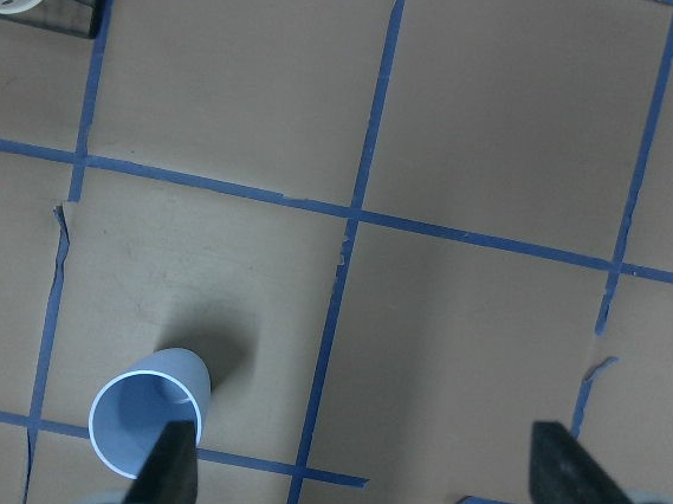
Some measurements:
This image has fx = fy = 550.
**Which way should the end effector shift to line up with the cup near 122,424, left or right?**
Left.

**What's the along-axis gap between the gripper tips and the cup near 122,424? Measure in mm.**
Around 245 millimeters.

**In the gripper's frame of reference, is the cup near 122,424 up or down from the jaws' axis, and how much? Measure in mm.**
Down 113 millimeters.

